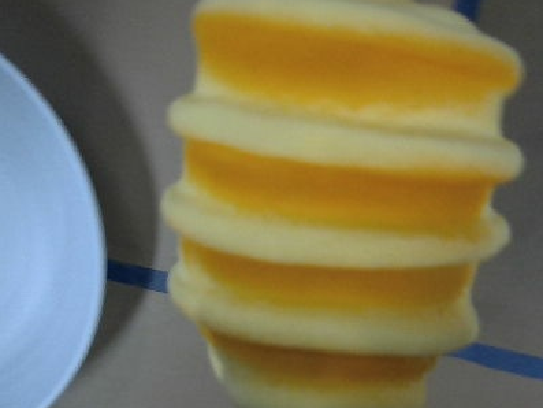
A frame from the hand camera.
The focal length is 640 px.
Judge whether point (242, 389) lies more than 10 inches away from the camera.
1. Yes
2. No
2. No
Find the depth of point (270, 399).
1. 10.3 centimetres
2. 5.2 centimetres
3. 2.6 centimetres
1. 10.3 centimetres
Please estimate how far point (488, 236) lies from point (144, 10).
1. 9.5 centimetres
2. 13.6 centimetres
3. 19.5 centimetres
3. 19.5 centimetres
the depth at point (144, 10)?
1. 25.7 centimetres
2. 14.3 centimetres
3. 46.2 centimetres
1. 25.7 centimetres
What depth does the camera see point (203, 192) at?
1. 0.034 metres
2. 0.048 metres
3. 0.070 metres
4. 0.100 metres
4. 0.100 metres
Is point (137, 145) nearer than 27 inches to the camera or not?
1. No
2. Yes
2. Yes
